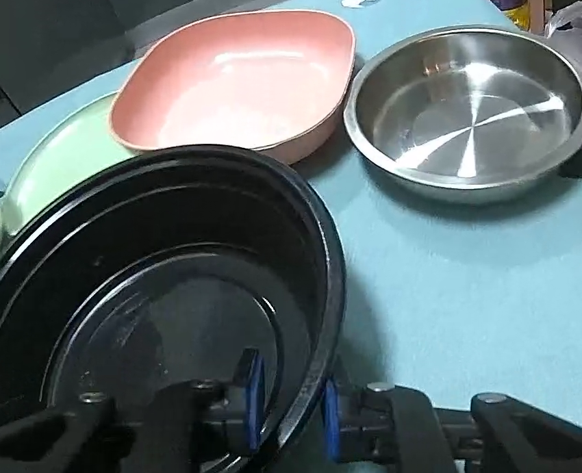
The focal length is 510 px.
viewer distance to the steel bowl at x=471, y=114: 0.245 metres
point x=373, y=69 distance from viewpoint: 0.256 metres
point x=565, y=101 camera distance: 0.219 metres
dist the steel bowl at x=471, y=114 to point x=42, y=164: 0.300 metres
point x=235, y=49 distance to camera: 0.329 metres
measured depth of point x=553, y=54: 0.224 metres
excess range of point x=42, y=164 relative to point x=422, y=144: 0.108 metres
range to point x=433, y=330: 0.186 metres
